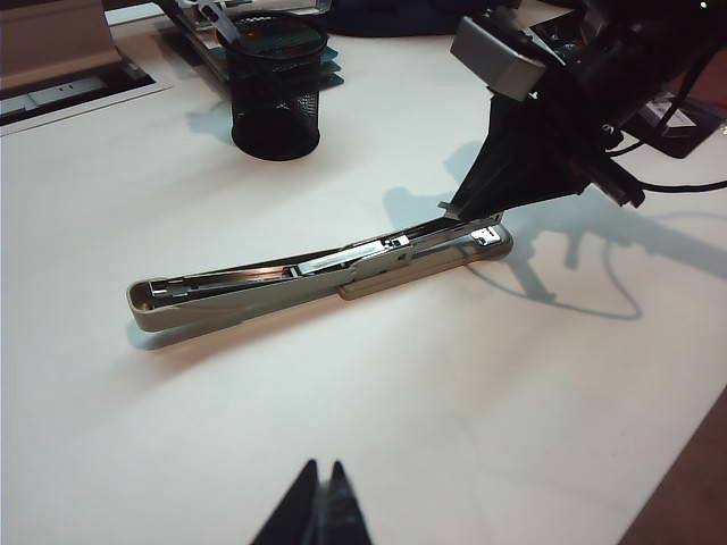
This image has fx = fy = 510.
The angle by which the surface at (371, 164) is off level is 0 degrees.
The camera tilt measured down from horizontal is 48 degrees.
